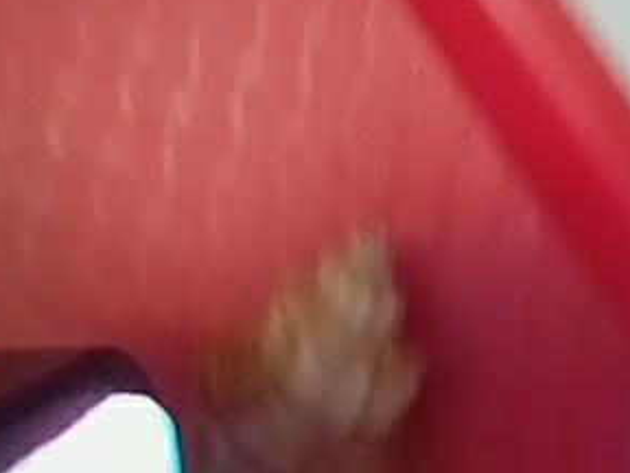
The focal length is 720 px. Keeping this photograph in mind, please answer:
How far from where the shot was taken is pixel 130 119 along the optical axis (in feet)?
0.359

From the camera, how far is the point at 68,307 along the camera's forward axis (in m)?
0.112

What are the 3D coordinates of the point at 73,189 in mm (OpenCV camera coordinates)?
(-35, -7, 110)

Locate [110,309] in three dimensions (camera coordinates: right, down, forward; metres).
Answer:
(-0.030, 0.011, 0.111)

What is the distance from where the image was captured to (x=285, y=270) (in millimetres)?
111

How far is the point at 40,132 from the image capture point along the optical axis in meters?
0.109

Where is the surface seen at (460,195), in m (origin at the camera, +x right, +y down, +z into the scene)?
(0.022, -0.006, 0.110)

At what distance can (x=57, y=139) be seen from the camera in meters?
0.110

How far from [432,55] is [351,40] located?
13 millimetres

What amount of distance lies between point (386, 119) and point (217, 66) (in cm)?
2.6

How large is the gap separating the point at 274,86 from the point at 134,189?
25mm

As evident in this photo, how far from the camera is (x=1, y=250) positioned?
0.111 m

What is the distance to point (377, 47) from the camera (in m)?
0.109

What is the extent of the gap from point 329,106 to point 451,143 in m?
0.020

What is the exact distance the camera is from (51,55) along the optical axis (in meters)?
0.108

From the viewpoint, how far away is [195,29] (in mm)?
108

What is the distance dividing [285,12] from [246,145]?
0.021m
